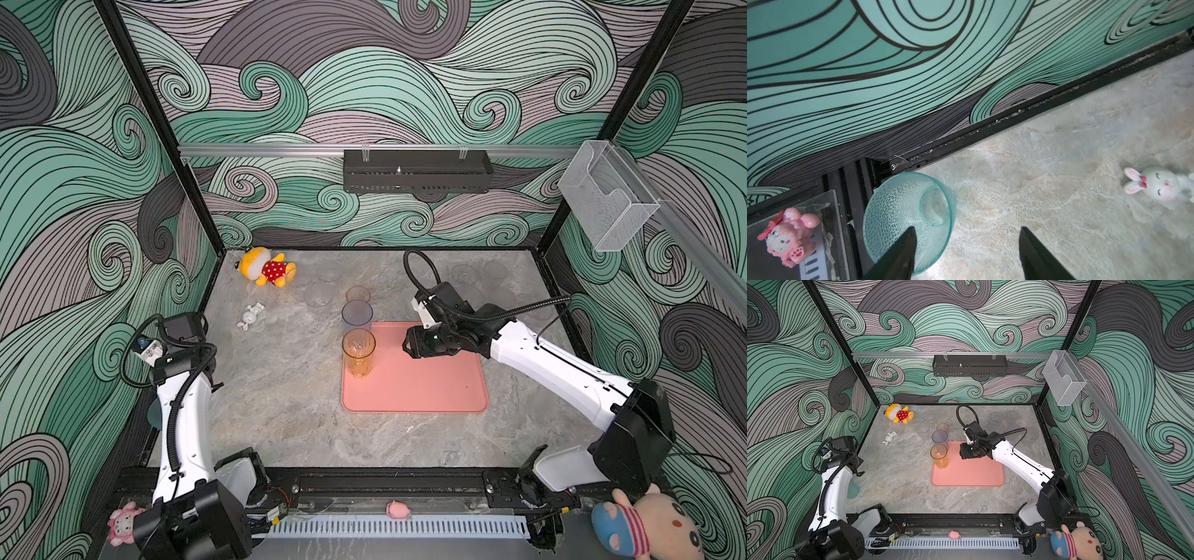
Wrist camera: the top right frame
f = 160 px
L/R offset from the fingertips to the pink toy near column 787, row 233 (millimetres): 235 to the left
remaining end effector advance to the pink toy near column 787, row 233 (millimetres): 77
